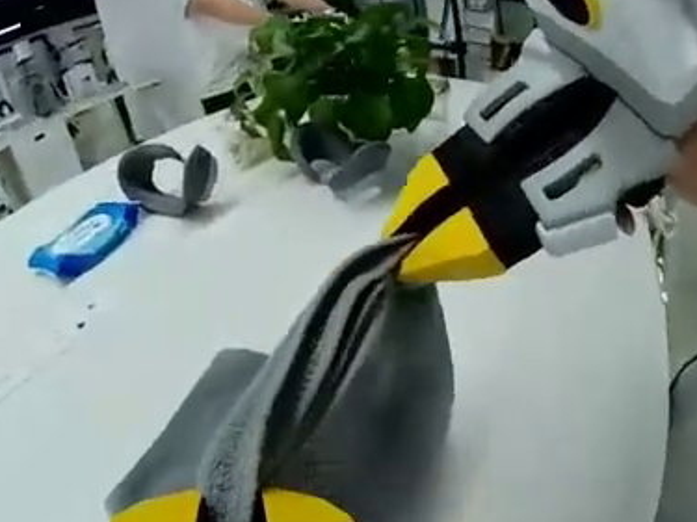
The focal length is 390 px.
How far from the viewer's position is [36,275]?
1.478 feet

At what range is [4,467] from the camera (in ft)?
0.680

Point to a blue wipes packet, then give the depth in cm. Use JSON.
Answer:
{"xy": [84, 240], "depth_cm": 47.4}

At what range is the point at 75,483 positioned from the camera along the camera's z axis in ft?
0.698

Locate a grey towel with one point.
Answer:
(361,379)

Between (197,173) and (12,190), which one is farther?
(12,190)

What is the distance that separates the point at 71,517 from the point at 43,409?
126mm

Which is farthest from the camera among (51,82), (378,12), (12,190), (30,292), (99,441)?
(51,82)

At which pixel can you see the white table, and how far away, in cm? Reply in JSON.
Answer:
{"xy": [36, 398], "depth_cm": 27.6}

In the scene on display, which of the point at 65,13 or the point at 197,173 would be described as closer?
the point at 197,173

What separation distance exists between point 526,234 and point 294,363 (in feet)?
0.317

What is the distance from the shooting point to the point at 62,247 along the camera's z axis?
45.9 centimetres

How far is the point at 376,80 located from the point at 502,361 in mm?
440

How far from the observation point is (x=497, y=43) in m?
5.454

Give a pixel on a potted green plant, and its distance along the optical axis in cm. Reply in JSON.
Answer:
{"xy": [337, 73], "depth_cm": 55.9}

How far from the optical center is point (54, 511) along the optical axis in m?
0.188

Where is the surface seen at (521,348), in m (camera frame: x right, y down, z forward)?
(0.168, 0.074, 0.342)

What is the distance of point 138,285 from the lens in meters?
0.422

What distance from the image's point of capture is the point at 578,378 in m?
0.311

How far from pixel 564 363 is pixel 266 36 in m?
0.690

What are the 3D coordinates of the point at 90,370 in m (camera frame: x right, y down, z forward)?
(-0.247, 0.104, 0.311)
